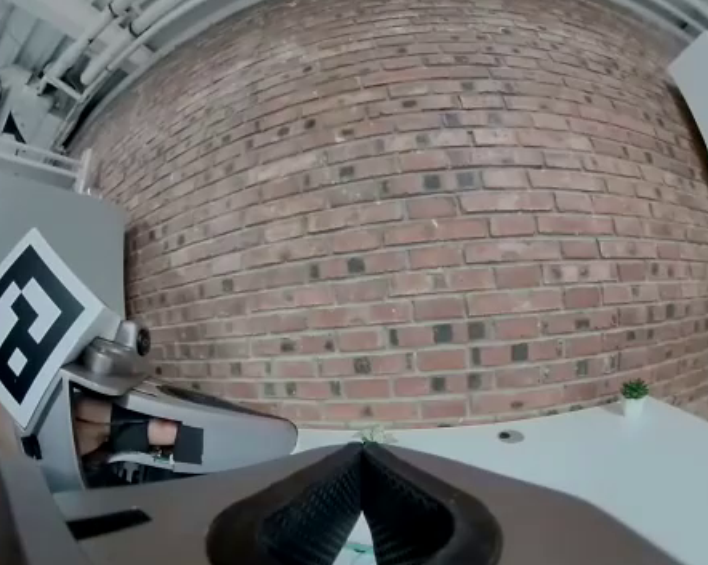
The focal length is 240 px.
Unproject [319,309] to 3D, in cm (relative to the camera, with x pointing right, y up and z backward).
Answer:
(-8.5, -6.6, -58.9)

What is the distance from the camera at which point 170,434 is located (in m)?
0.083

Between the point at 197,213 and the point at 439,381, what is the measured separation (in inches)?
33.75

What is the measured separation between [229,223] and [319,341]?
43.5 cm

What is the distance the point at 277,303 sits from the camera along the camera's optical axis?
2.018ft

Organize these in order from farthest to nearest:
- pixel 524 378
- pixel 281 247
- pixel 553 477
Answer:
pixel 281 247, pixel 524 378, pixel 553 477

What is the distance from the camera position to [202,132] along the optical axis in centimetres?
74.7

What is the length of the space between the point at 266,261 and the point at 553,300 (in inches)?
28.48

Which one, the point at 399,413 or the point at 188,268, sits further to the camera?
the point at 188,268

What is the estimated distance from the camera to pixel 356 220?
0.589 m

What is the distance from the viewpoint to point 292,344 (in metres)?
0.597

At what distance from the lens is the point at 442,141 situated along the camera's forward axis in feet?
1.853

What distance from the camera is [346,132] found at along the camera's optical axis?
0.619 meters

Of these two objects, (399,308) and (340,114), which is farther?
(340,114)

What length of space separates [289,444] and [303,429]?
0.536 meters

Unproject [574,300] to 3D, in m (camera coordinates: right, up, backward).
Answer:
(0.530, -0.023, -0.463)

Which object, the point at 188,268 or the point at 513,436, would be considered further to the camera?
the point at 188,268

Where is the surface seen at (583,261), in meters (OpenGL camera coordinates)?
(0.562, 0.073, -0.467)

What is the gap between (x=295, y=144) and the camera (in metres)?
0.648

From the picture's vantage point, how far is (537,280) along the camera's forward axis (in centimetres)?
48.8

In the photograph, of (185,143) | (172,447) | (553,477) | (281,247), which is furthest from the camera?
(185,143)

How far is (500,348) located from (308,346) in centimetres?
46.4

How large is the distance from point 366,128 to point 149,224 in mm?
826
